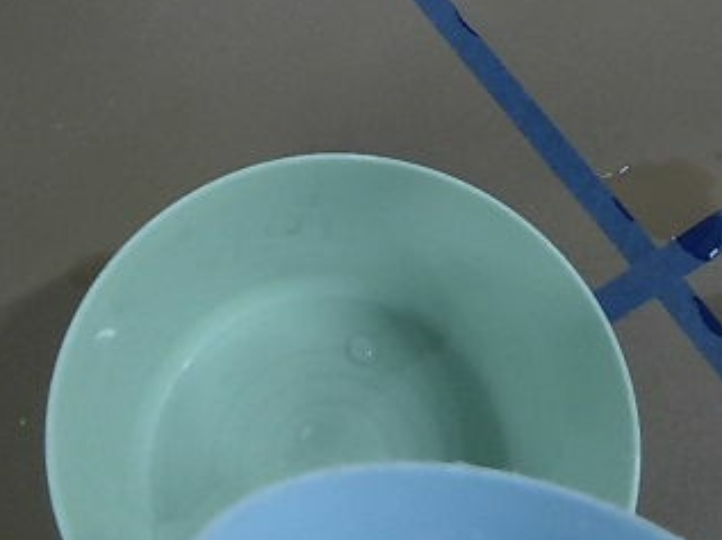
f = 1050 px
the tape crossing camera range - 29 cm
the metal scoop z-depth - not found
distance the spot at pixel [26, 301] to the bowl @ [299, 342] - 7 cm
